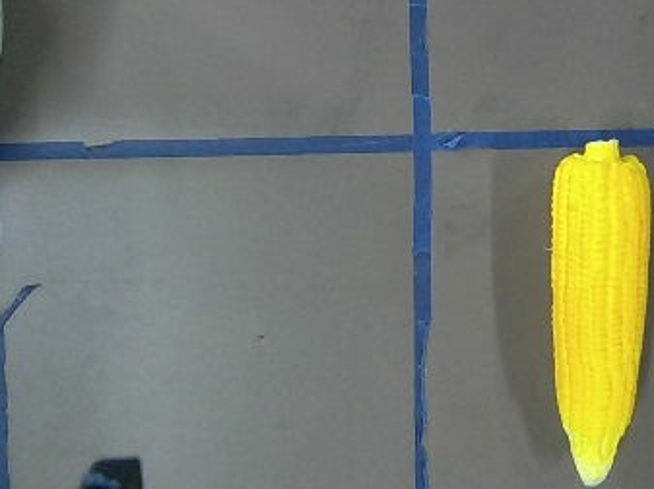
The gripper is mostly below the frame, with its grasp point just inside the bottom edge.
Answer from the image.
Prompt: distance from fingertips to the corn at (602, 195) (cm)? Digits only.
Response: 32.6

